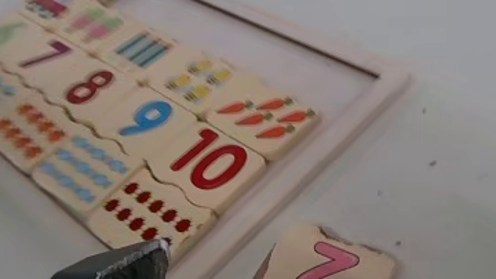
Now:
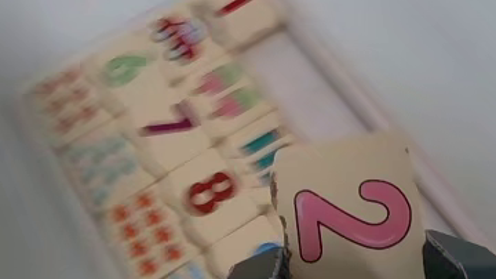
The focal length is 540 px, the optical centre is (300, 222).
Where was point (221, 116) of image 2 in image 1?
[95, 38]
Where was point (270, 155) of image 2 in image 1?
[145, 48]
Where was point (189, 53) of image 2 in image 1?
[59, 8]
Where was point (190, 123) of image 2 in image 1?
[66, 49]
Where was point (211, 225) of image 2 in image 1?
[93, 106]
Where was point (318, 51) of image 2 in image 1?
out of view
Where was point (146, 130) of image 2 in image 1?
[25, 63]
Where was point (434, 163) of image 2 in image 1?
[293, 19]
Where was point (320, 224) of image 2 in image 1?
moved
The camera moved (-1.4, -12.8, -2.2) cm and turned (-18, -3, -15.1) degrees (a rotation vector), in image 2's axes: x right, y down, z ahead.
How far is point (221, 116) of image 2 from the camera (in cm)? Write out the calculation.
Match in image 1: (95, 38)
Lens distortion: small
Without the rotation = (95, 38) rotated by (18, 3, 15.1) degrees = (179, -231)
Disparity in y = -231 - 116 = -347 px
Pixels from centre = -231 - 222 = -453 px
Depth = (focal length × move down - pixels from centre × move ahead) / disparity = (540 × (-12.8) - (-453) × (-2.2)) / (-347) = (-6912 - 996.6) / (-347) = -7908.6 / (-347) = 22.8 cm
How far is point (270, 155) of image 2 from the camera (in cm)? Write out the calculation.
Match in image 1: (145, 48)
Lens distortion: small
Without the rotation = (145, 48) rotated by (18, 3, 15.1) degrees = (233, -202)
Disparity in y = -202 - 155 = -357 px
Pixels from centre = -202 - 222 = -424 px
Depth = (focal length × move down - pixels from centre × move ahead) / disparity = (540 × (-12.8) - (-424) × (-2.2)) / (-357) = (-6912 - 932.8) / (-357) = -7844.8 / (-357) = 22.0 cm
